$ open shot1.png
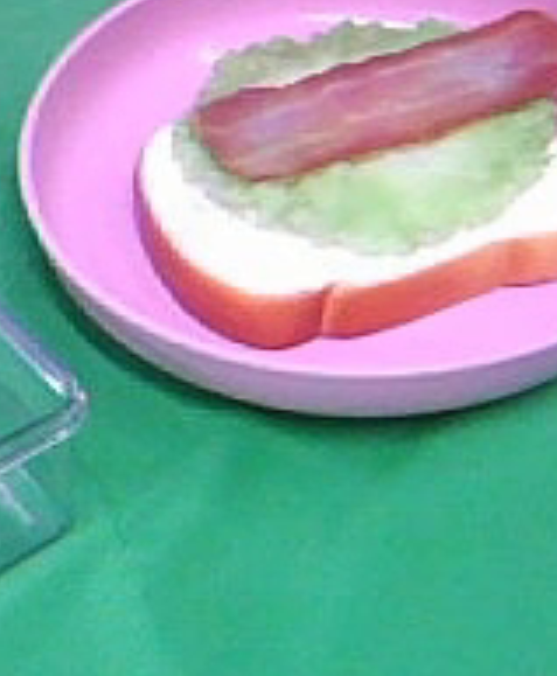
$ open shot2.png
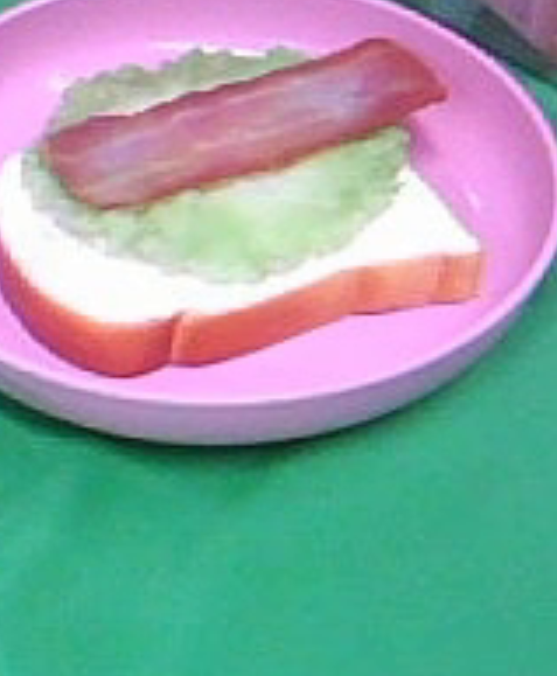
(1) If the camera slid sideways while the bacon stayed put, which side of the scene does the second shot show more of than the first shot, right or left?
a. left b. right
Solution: b
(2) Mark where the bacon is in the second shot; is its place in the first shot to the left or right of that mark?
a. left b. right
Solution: b
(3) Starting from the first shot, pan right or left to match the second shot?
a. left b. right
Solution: b
